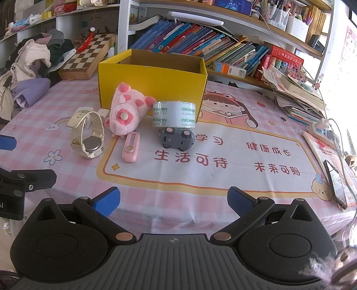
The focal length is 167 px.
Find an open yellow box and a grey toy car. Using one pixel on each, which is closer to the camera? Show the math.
Open yellow box: at (151, 85), depth: about 33.3 cm
Grey toy car: at (177, 137), depth: about 29.0 cm
Depths: 29.0 < 33.3
Closer to the camera: grey toy car
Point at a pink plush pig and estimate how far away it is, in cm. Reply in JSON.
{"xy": [126, 113], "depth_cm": 28.2}
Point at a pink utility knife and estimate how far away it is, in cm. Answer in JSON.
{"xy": [131, 150], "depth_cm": 26.9}
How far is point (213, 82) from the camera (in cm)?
63.9
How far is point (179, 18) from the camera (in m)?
0.49
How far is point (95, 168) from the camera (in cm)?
25.2
